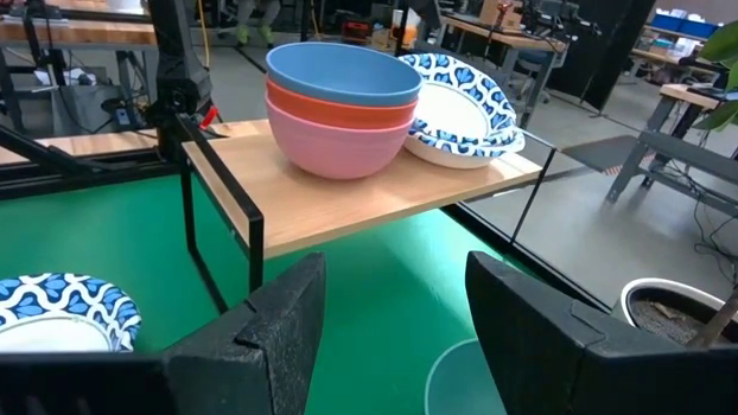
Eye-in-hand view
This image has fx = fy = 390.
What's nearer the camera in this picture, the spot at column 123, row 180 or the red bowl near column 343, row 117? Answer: The red bowl near column 343, row 117
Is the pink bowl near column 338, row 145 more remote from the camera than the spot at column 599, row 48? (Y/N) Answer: N
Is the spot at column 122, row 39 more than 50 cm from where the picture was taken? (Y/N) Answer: Y
